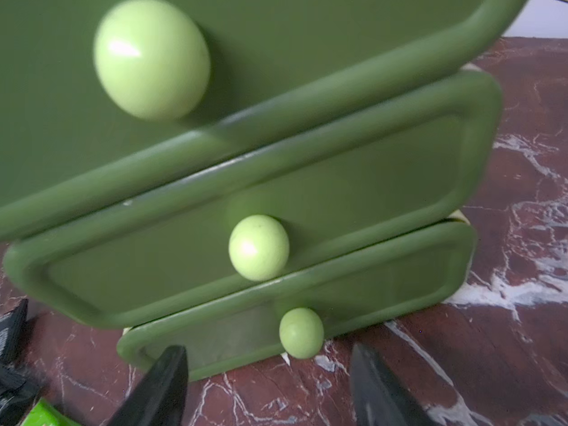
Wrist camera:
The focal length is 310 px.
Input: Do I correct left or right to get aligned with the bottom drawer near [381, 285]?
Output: right
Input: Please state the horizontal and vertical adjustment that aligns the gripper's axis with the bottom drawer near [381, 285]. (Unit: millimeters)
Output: right by 59 mm / down by 27 mm
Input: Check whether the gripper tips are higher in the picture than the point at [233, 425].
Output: yes
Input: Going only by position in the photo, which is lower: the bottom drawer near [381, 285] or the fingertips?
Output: the fingertips
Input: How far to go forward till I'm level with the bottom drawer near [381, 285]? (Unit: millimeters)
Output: 60 mm
